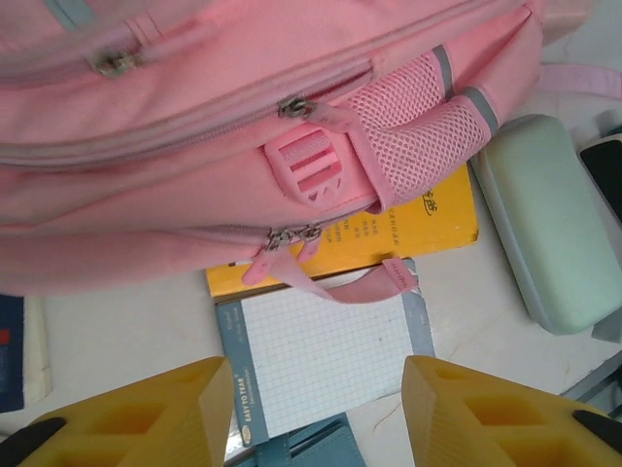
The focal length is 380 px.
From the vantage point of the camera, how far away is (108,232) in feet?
0.563

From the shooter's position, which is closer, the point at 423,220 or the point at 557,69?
the point at 423,220

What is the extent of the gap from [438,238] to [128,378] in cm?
23.2

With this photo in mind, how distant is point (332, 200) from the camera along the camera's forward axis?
19.0 cm

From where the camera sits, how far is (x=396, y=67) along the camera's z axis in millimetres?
191

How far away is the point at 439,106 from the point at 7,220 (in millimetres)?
218

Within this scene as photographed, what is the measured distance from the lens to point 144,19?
0.132m

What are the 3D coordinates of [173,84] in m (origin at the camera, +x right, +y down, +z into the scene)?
(-0.050, -0.053, 0.137)

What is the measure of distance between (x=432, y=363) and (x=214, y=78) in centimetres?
12.0

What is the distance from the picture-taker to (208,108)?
14.0 cm

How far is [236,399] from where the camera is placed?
24.0 cm

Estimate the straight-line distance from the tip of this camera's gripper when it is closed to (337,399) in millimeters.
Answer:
186

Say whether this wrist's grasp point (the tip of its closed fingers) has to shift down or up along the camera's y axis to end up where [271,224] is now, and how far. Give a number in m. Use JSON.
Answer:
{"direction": "up", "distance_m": 0.039}

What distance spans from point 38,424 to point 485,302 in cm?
31.4

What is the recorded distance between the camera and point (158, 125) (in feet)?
0.454

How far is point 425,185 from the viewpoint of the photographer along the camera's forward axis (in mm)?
216

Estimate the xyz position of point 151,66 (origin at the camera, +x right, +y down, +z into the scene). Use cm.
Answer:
(-5.8, -6.0, 13.7)

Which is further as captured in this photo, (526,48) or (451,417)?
(526,48)

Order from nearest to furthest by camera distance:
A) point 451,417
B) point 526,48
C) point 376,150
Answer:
point 451,417
point 376,150
point 526,48

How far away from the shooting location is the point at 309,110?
0.166m

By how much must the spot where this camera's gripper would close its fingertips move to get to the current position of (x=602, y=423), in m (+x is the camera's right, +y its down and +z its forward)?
(0.045, -0.004, -0.033)

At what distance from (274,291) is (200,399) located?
0.181 m

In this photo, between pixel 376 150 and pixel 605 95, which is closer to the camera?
pixel 376 150

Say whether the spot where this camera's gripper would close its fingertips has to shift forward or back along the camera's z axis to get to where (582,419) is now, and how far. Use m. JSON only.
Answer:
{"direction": "back", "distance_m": 0.032}

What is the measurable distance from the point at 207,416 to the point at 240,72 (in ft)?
0.389

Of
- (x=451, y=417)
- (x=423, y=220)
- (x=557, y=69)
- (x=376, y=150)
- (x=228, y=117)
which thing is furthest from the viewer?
(x=557, y=69)

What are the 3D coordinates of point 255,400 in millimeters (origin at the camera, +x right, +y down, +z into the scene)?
(-36, 108, 245)
